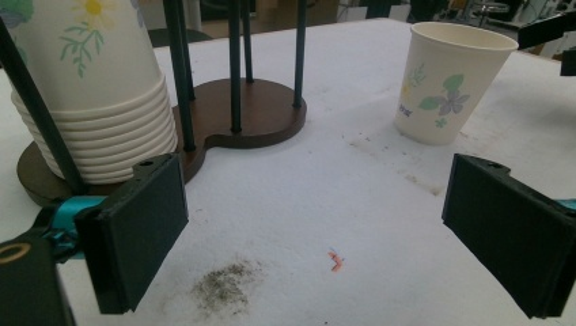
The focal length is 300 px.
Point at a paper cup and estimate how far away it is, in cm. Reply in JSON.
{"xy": [458, 53], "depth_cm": 19.3}
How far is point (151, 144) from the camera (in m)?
0.17
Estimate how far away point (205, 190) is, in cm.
17.8
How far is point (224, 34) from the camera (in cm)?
254.2
